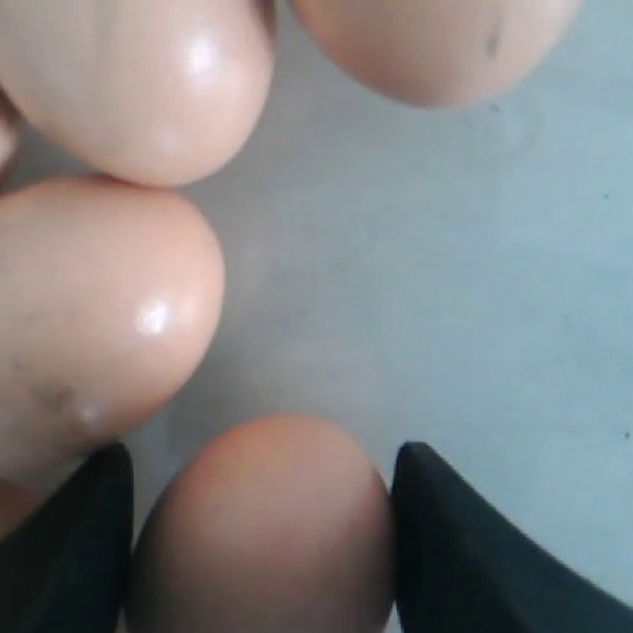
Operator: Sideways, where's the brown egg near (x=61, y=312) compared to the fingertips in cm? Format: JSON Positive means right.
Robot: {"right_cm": -2.6}
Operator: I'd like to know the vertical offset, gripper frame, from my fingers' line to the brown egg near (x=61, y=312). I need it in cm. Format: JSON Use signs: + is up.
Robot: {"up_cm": 4.0}
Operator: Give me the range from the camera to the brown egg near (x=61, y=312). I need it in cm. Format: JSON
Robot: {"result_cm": 8.9}
